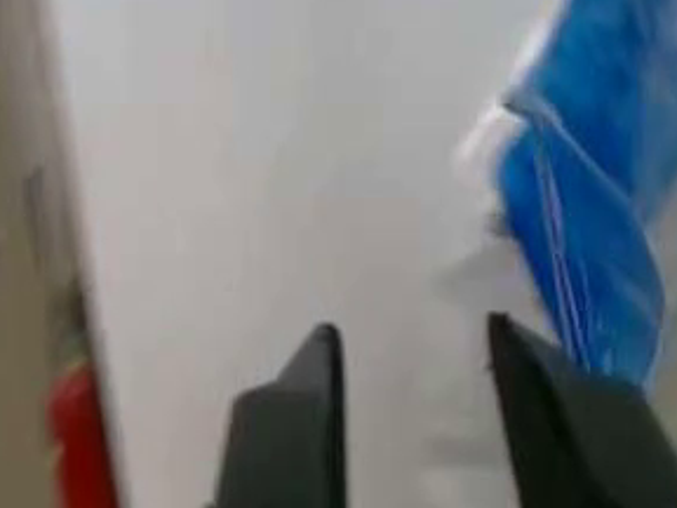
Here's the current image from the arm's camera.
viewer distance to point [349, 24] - 60.4 cm
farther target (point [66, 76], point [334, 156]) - Point [66, 76]
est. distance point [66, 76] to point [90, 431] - 34.0 cm
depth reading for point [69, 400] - 100.3 cm
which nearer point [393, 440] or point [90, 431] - Point [393, 440]
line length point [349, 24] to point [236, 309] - 24.7 cm
